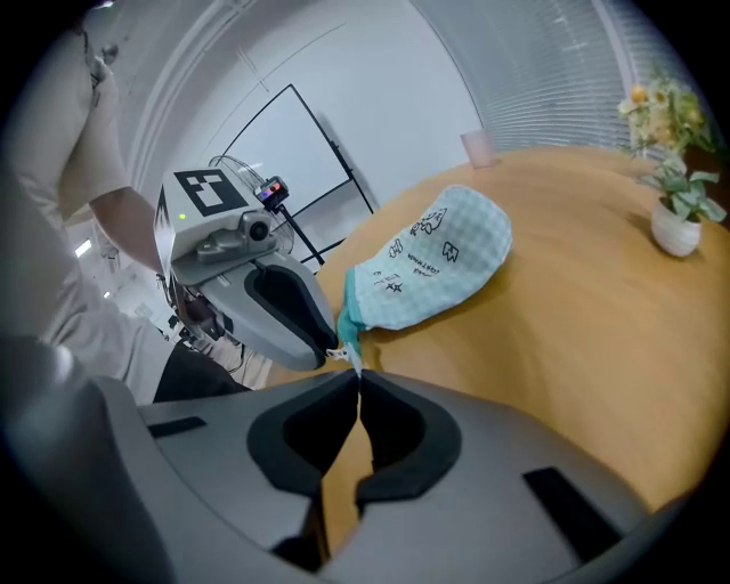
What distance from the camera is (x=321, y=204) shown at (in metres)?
1.687

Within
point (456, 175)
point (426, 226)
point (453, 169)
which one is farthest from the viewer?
point (453, 169)

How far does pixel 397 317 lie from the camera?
15.8 centimetres

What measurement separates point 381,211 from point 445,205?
1.116 feet

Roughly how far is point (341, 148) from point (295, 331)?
1802 mm

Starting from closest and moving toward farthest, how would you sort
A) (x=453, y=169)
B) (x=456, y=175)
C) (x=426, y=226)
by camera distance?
(x=426, y=226), (x=456, y=175), (x=453, y=169)

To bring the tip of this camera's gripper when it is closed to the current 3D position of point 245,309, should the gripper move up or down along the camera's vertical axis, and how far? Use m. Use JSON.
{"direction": "up", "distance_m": 0.038}

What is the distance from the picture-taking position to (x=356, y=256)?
0.328 meters

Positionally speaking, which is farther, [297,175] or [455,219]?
[297,175]

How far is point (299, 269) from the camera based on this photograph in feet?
0.539

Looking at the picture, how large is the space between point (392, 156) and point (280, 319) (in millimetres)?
1739

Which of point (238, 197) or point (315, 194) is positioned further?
point (315, 194)

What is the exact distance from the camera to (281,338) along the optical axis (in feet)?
0.350

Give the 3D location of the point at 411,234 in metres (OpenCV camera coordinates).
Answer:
(0.056, -0.062, 0.190)

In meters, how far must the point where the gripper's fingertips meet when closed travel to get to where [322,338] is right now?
0.040

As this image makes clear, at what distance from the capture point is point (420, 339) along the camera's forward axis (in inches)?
5.53

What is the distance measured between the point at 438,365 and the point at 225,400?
0.429 feet

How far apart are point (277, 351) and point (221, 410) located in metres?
0.059

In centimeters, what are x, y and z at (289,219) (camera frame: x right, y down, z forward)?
(-53.4, -49.9, 115.6)

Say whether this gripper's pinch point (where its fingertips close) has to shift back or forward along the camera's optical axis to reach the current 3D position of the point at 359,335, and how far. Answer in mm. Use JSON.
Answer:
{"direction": "forward", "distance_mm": 72}

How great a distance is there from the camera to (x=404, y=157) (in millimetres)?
1314

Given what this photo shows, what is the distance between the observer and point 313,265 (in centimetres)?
210.2

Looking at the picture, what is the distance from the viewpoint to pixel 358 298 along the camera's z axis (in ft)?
0.641

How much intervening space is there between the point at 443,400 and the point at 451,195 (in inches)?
6.91

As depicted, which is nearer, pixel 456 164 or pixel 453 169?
pixel 453 169

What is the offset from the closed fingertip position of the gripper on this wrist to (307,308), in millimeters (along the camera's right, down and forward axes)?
(-41, -35, 39)

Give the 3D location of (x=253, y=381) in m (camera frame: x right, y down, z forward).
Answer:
(-1.062, 0.913, 1.405)
